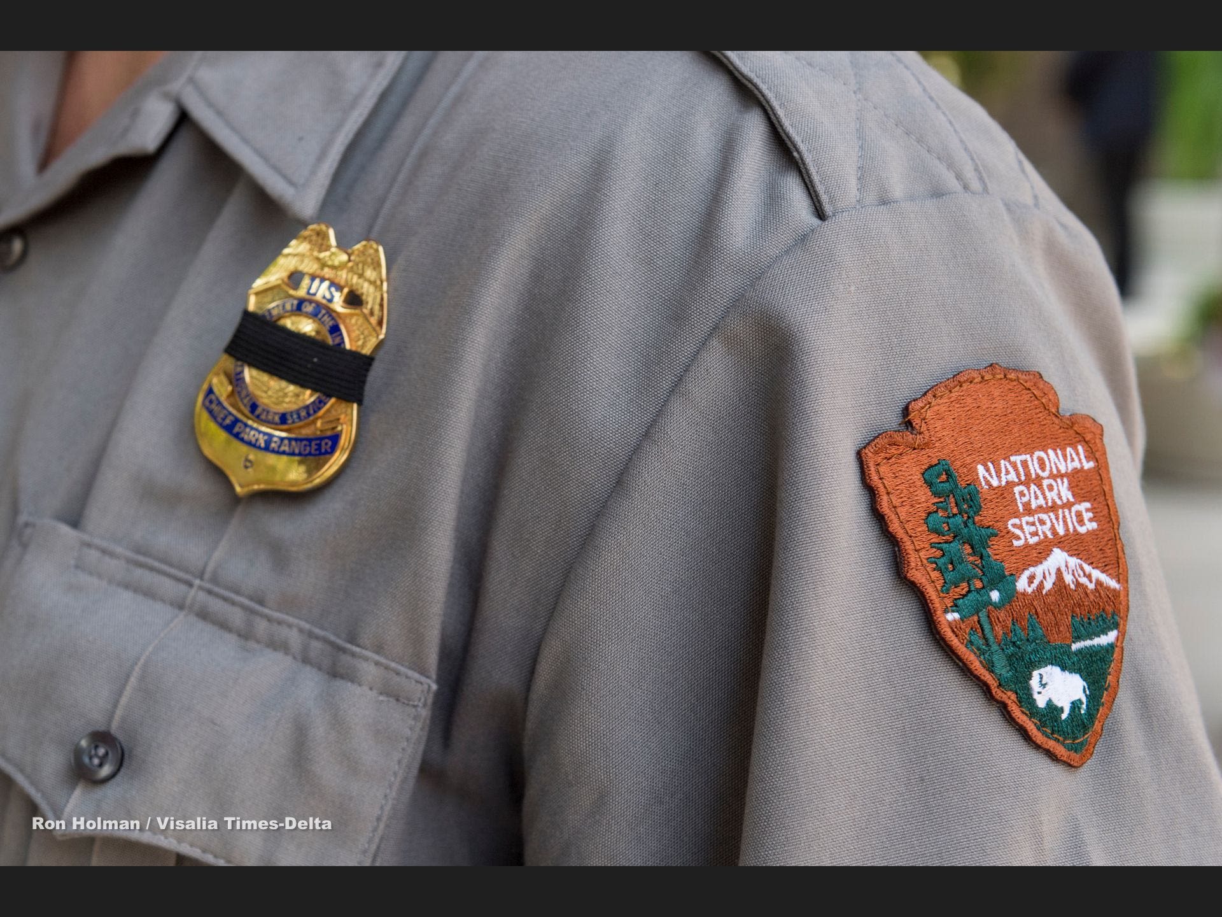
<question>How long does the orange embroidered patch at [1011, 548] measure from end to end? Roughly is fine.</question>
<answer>It's about 0.09 meters long.</answer>
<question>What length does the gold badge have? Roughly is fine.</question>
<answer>Approximately 0.07 meters.</answer>
